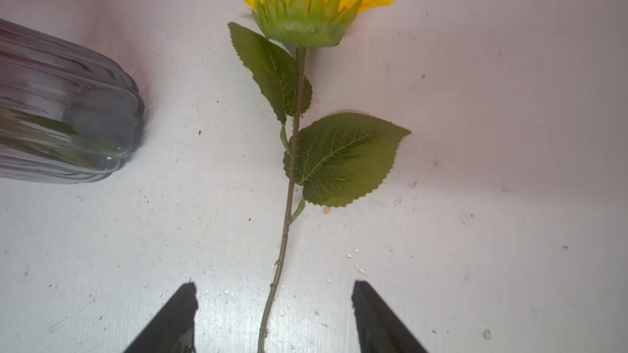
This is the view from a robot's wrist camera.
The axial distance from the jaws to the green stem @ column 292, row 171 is 10.0 cm.
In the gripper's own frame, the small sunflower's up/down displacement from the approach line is 9.2 cm up.
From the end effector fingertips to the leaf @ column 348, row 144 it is 11.5 cm.
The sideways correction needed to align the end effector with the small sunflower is 1.7 cm to the right.
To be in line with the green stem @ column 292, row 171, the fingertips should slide 1.1 cm to the right.
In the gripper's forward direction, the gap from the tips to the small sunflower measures 10.7 cm.
